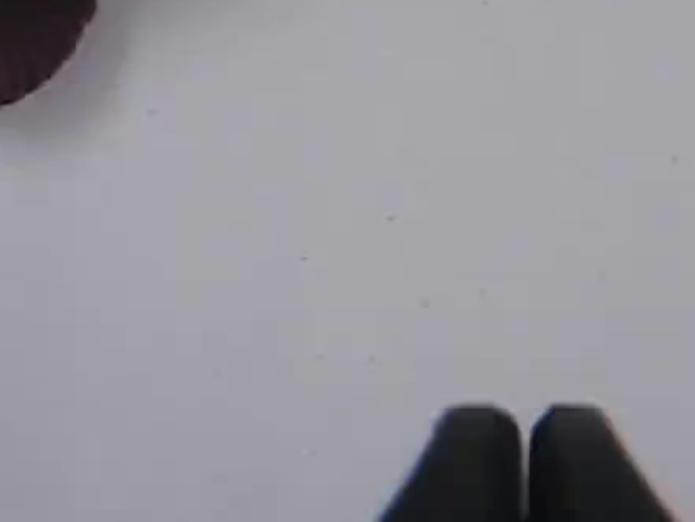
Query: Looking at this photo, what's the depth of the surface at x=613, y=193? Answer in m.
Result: From the lens, the surface at x=613, y=193 is about 0.280 metres away.
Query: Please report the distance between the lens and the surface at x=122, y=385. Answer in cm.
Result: In this image, the depth of the surface at x=122, y=385 is roughly 29.8 centimetres.
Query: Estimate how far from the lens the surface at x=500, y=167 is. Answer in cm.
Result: The depth of the surface at x=500, y=167 is 28.3 centimetres.
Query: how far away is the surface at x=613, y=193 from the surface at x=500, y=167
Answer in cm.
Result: Going straight from the surface at x=500, y=167 to the surface at x=613, y=193 covers 2.3 centimetres.
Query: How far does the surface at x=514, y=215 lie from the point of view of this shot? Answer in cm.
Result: The distance between the lens and the surface at x=514, y=215 is 28.3 centimetres.
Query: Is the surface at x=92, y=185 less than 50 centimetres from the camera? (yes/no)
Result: yes
